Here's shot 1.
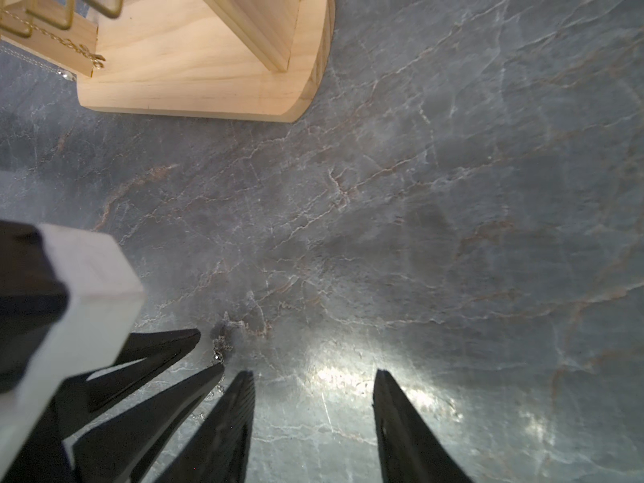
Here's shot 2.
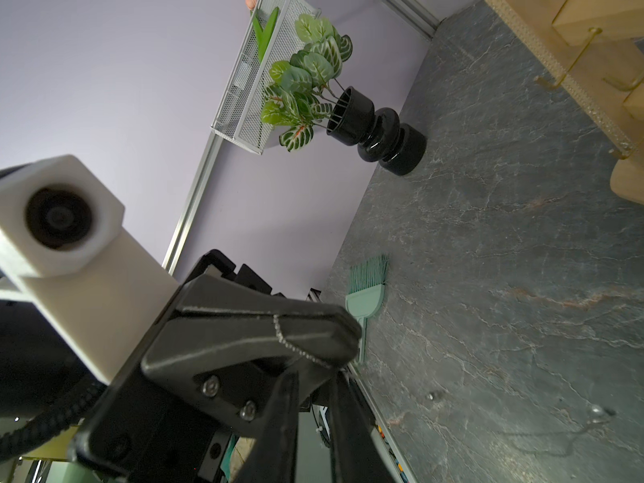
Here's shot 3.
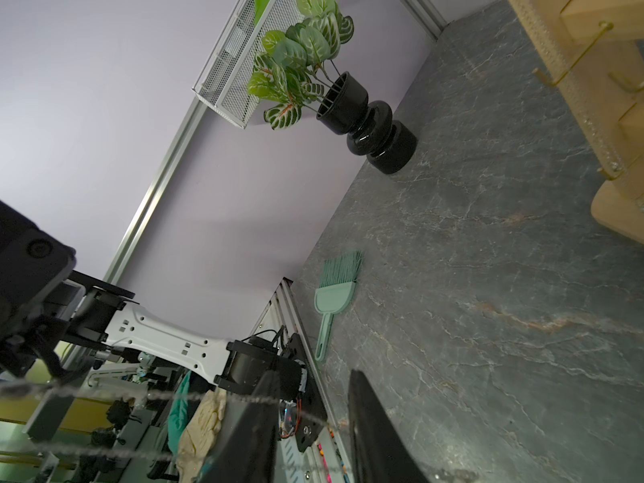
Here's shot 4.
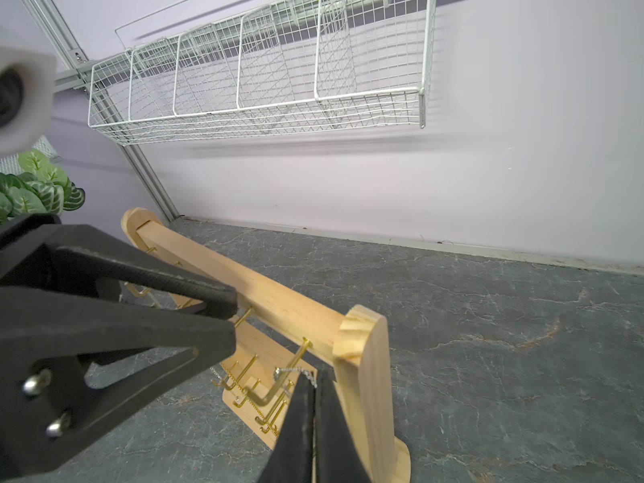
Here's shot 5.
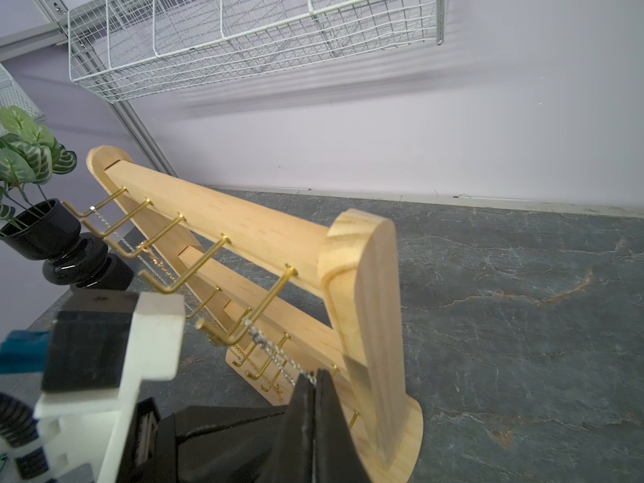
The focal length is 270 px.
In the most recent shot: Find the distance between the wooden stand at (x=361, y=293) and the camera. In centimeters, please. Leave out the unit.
7.8

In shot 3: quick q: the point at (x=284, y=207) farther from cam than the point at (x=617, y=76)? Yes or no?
Yes

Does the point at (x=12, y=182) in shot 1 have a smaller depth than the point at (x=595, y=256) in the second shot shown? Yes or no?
No

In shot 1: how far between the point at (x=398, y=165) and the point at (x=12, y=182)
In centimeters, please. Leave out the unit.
47.1

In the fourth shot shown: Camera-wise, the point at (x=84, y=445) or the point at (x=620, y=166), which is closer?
point at (x=84, y=445)

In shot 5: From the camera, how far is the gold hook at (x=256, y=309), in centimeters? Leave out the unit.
9.2

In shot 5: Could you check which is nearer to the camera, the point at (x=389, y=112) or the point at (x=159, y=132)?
point at (x=389, y=112)

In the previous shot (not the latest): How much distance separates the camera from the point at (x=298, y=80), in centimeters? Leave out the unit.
43.8

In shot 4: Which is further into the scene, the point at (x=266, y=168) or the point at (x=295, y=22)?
point at (x=266, y=168)

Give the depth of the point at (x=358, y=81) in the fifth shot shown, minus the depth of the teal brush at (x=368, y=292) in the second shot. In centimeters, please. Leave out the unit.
-10.5

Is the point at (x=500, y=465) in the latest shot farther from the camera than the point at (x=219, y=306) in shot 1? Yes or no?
Yes

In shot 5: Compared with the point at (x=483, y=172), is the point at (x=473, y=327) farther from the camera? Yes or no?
No

